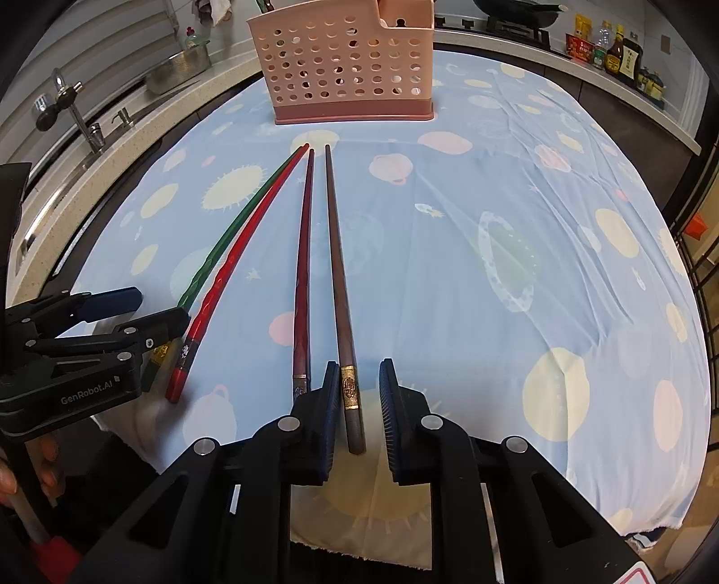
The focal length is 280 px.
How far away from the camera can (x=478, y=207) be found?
168mm

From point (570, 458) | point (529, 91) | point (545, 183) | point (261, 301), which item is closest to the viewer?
point (570, 458)

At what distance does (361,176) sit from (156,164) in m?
0.337

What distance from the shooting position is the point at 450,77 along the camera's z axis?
32.5cm

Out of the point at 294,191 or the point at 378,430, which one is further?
the point at 294,191

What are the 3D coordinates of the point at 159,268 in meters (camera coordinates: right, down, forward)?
(-0.160, -0.026, 0.177)

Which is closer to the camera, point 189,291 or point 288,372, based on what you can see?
point 288,372

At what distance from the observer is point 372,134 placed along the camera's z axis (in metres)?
0.228

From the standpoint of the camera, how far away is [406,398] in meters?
0.089

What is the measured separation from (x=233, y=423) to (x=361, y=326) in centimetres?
8.1

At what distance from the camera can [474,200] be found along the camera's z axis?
172 millimetres

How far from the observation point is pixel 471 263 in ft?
0.483

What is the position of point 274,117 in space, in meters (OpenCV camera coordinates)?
(-0.111, -0.235, 0.285)

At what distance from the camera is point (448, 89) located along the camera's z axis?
0.290 m

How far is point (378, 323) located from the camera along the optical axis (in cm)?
13.6

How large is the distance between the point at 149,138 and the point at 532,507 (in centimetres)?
56.1

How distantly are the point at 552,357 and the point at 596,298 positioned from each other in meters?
0.058

